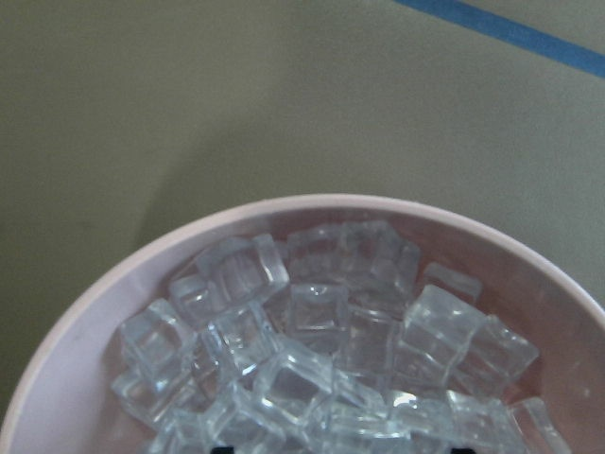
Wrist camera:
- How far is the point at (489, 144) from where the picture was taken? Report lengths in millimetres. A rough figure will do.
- about 212 millimetres
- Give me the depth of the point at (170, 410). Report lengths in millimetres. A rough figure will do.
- about 165 millimetres
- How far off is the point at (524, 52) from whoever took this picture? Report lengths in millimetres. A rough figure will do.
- about 208 millimetres
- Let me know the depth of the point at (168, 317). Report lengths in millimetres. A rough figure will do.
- about 163 millimetres
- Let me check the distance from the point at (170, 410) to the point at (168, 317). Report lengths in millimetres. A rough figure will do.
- about 36 millimetres
